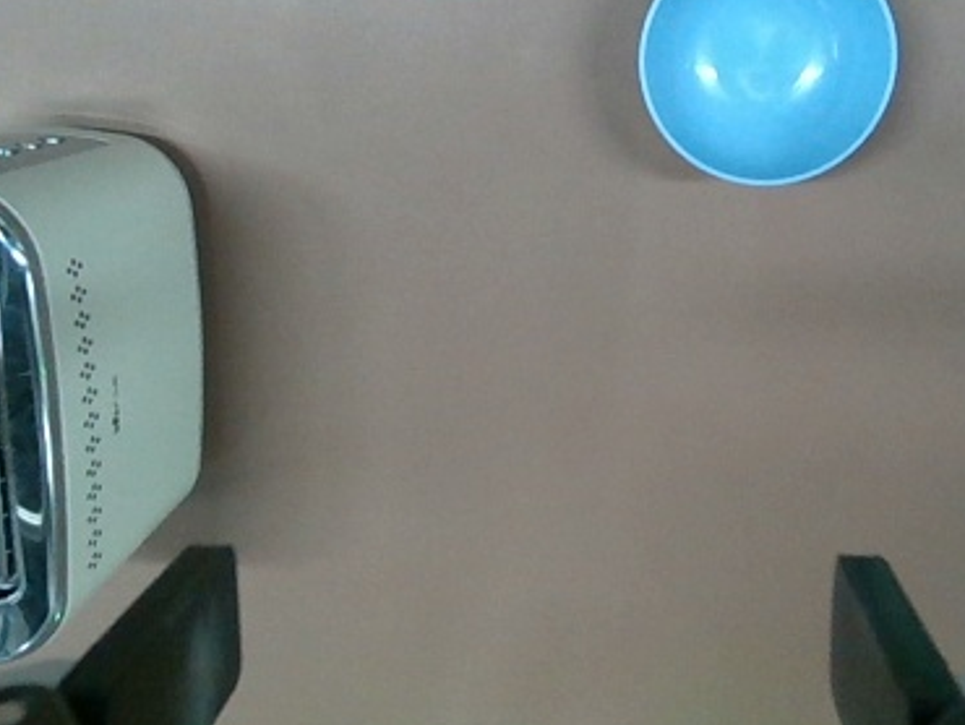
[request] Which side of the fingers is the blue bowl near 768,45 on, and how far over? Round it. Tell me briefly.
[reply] My estimate is 10 cm right.
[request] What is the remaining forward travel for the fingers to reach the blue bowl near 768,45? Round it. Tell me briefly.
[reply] Something like 42 cm.
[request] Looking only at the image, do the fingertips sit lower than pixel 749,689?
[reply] No.
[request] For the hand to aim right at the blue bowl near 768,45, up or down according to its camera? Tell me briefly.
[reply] Up, in the image.
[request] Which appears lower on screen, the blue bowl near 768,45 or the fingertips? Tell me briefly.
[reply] In the photo, the fingertips appear lower than the blue bowl near 768,45.
